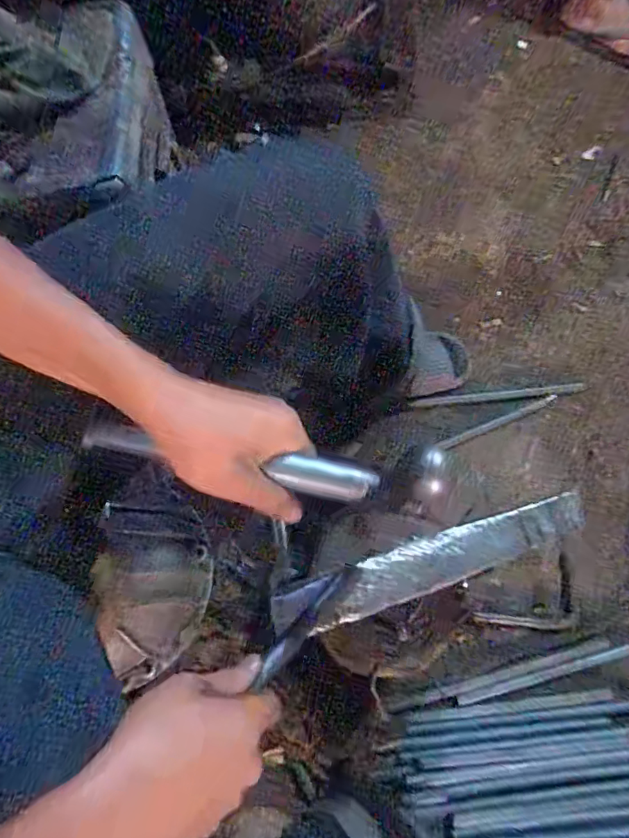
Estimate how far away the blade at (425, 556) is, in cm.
43.3
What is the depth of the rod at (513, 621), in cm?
73.4
